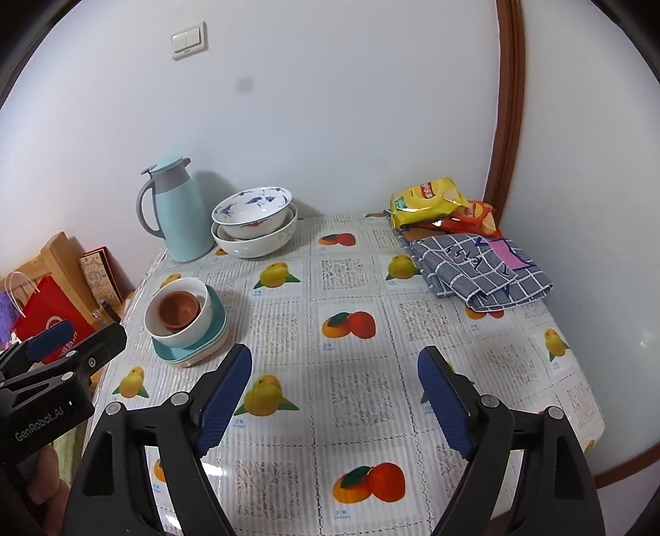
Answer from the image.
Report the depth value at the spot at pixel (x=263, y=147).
52.9 centimetres
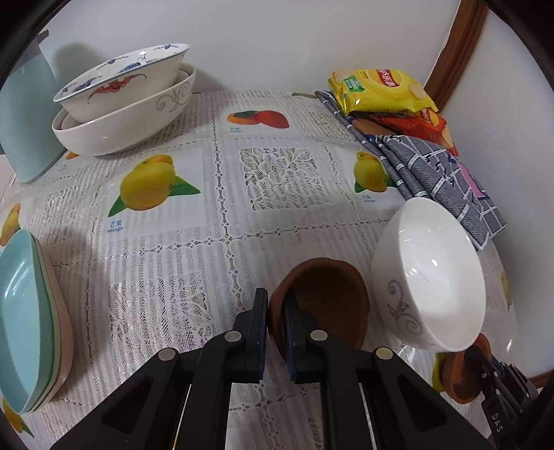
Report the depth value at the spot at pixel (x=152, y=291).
13.0 centimetres
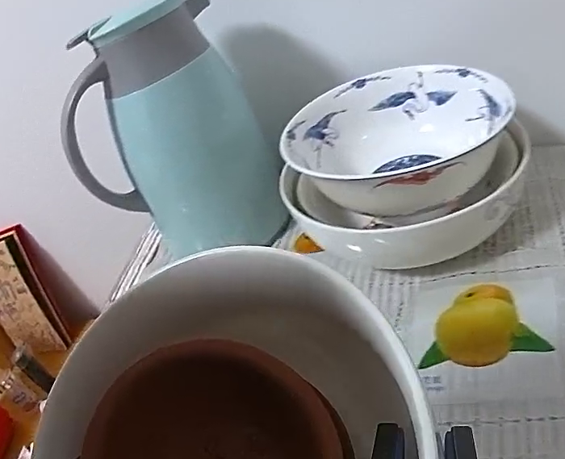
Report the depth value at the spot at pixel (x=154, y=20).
34.6 centimetres
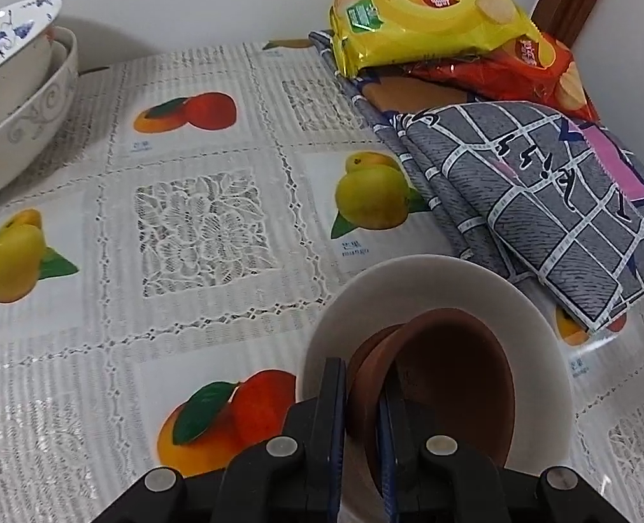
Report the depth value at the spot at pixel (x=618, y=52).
36.4 centimetres
